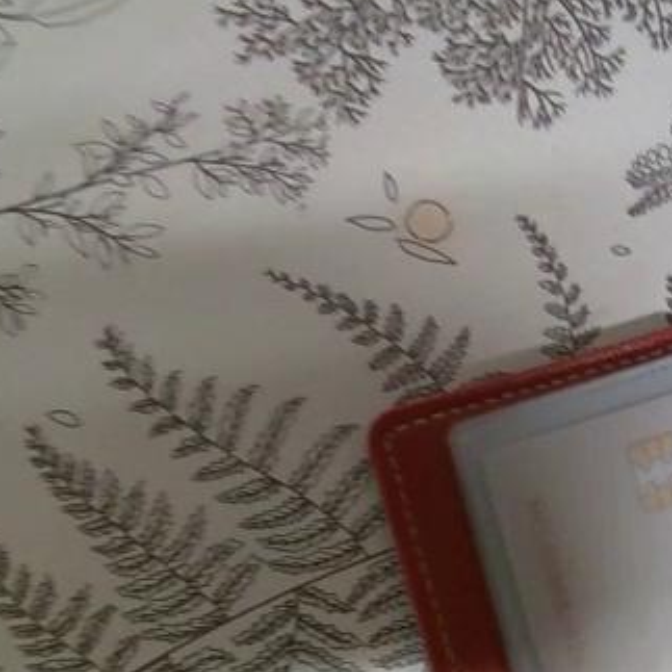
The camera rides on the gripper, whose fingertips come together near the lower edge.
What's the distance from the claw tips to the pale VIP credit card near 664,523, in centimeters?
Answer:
Approximately 6.2 centimeters.
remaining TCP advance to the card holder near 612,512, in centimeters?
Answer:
3.7 centimeters more.
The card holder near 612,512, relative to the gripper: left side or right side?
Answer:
My answer: right.
